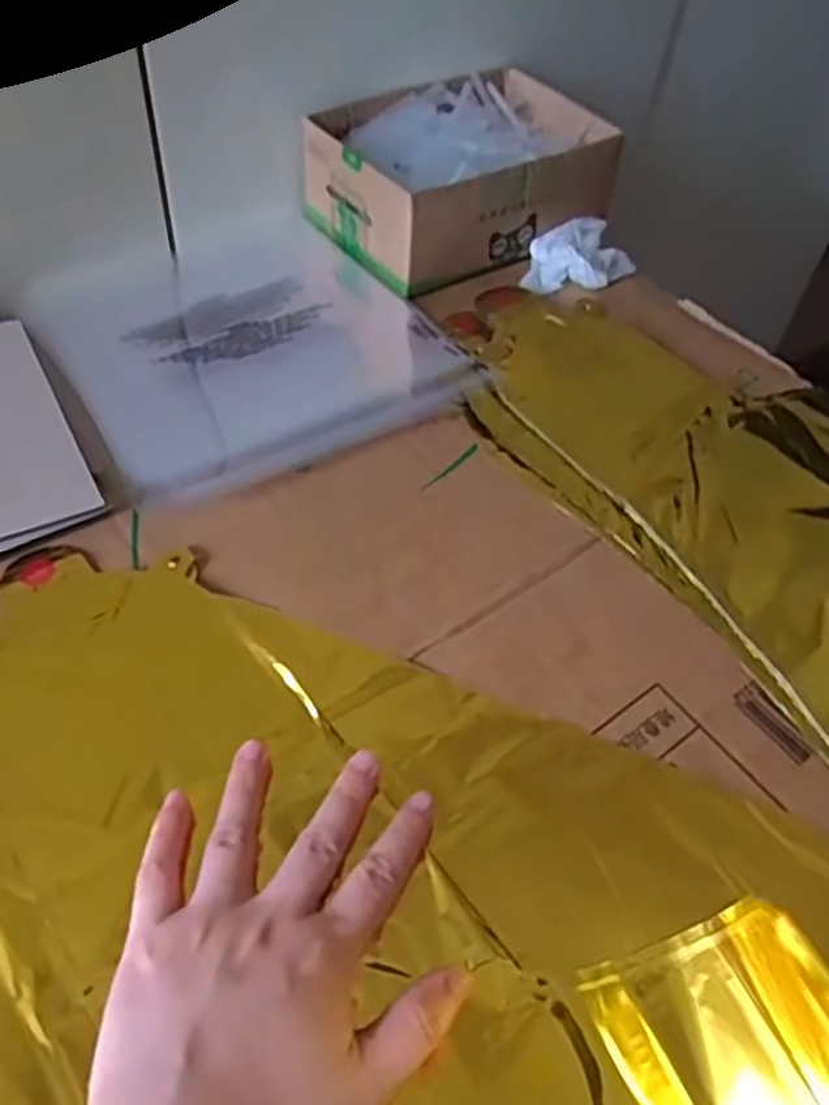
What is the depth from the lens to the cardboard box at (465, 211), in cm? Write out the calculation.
Opposite edges: (323, 216), (620, 130)
Actual size parallel to the image plane: about 21.8 cm
Apparent size = sqrt((620 - 323)^2 + (216 - 130)^2) = 309 px
Focal length: about 860 px
Distance from the camera = focal length * actual size / apparent size = 860 * 21.8 / 309 = 60.7 cm
